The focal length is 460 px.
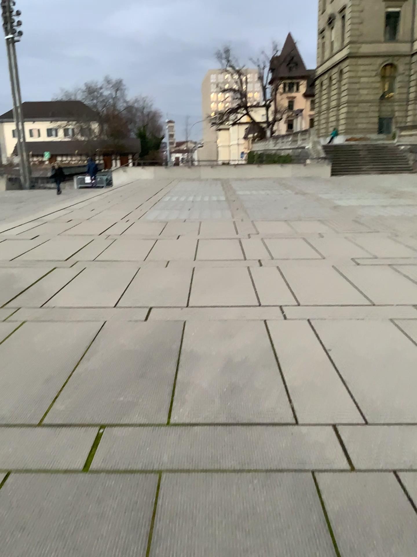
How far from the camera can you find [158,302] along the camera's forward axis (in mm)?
4750

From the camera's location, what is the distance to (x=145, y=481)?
219 centimetres

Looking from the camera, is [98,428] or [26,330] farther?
[26,330]

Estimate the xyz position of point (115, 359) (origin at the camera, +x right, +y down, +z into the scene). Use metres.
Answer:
(-0.70, 0.65, 3.49)

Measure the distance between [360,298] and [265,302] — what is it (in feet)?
3.28

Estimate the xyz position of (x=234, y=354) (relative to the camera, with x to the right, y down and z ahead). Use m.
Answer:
(0.21, 0.63, 3.56)

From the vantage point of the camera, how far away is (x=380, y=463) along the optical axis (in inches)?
90.4

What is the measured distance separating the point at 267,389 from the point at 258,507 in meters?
1.05

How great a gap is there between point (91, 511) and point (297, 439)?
3.67ft

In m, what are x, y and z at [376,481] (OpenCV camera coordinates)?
(0.79, 0.98, 2.18)

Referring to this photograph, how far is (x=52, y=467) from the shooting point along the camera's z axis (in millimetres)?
2281

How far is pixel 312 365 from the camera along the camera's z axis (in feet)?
11.0

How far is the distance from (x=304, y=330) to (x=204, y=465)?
200cm

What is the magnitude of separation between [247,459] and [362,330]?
6.80 feet

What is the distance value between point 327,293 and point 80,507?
11.7 ft

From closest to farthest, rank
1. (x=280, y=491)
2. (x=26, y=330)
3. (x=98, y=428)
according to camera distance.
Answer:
1. (x=280, y=491)
2. (x=98, y=428)
3. (x=26, y=330)

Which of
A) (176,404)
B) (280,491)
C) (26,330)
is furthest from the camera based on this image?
(26,330)

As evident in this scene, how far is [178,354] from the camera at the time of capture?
3.57 metres

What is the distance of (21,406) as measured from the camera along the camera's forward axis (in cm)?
284

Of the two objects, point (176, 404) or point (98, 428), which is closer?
point (98, 428)

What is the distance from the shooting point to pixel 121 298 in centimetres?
487

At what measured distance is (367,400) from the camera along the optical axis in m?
2.88
